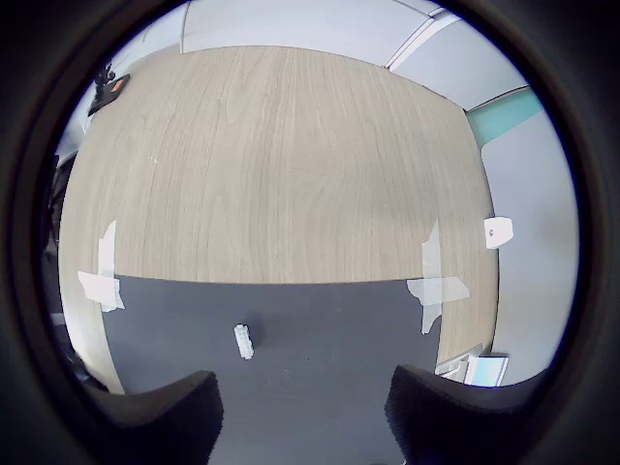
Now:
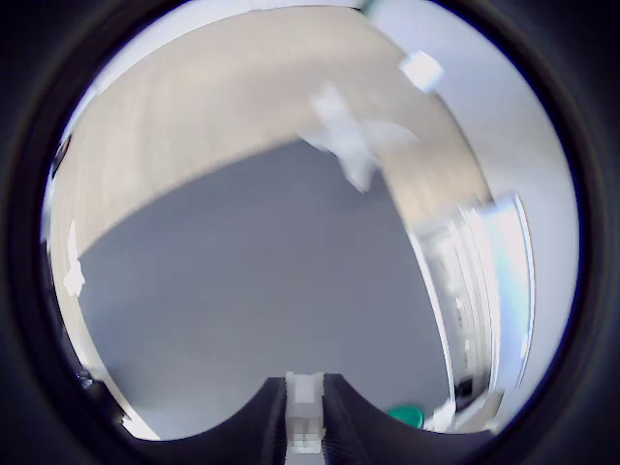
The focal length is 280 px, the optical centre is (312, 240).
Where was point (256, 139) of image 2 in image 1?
[374, 268]
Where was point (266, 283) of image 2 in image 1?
[342, 383]
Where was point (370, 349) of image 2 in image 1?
[382, 426]
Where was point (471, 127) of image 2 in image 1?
[506, 293]
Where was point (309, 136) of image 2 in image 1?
[411, 283]
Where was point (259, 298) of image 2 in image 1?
[332, 391]
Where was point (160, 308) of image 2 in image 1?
[237, 379]
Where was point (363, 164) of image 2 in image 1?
[433, 313]
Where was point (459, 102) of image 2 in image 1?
[509, 271]
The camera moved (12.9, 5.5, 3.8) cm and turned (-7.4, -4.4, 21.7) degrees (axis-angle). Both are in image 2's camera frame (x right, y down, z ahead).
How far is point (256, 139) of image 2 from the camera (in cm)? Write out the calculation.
Match in image 1: (374, 268)
Lens distortion: too large to triangulate
Estimated depth ≈ 22.2 cm
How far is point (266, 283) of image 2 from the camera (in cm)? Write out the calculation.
Match in image 1: (342, 383)
Lens distortion: too large to triangulate
Estimated depth ≈ 21.1 cm
